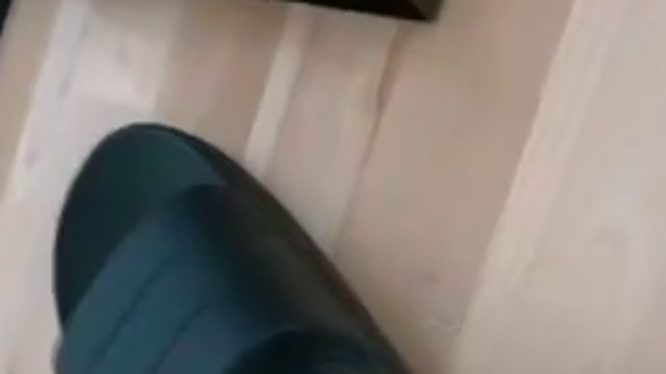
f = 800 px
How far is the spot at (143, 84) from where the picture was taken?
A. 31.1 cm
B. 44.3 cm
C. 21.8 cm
A
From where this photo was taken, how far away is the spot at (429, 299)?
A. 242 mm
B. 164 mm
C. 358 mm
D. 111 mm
A
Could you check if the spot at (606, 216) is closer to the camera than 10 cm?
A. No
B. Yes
A
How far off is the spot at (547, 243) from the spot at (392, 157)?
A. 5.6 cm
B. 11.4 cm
A
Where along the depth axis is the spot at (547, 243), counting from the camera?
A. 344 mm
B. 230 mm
B
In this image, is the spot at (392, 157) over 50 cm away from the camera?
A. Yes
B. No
B
